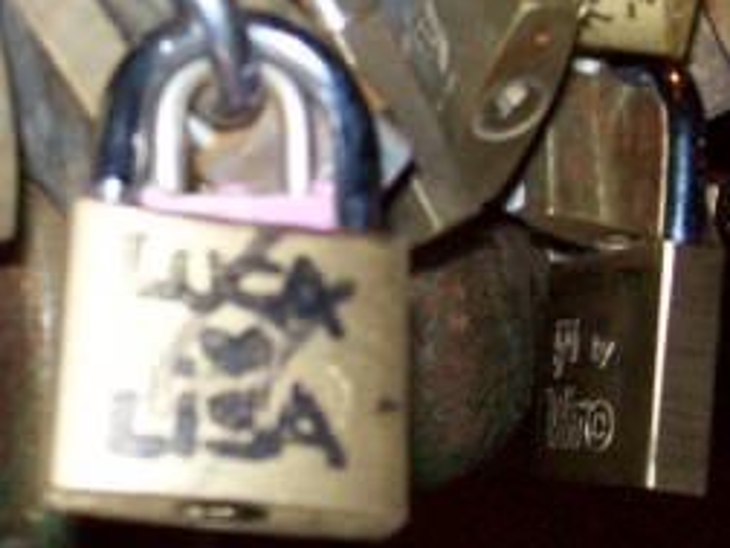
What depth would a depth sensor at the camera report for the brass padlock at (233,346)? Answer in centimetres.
35.6 centimetres.
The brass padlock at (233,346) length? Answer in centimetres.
6.5 centimetres.
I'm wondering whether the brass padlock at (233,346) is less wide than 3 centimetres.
No.
